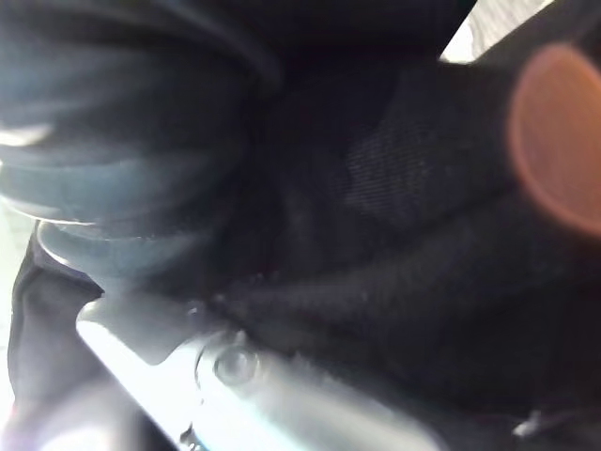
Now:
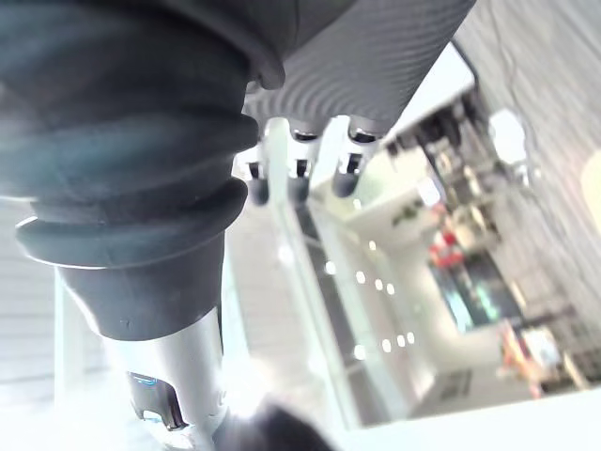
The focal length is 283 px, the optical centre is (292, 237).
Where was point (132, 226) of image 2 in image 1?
moved
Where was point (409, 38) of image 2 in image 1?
moved
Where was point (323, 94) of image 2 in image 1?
moved
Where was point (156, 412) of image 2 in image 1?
moved
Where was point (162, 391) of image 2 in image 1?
moved
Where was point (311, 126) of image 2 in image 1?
moved
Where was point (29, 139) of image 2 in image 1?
moved
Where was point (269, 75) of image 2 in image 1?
moved
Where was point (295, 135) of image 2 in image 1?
moved
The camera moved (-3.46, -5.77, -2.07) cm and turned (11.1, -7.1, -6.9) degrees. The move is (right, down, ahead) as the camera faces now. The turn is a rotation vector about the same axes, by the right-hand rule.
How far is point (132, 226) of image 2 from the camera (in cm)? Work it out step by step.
Match in image 1: it moved, so can't triangulate
Depth by eye ≈ 5.5 cm
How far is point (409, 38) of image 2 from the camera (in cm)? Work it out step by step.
Match in image 1: it moved, so can't triangulate
Depth by eye ≈ 8.1 cm
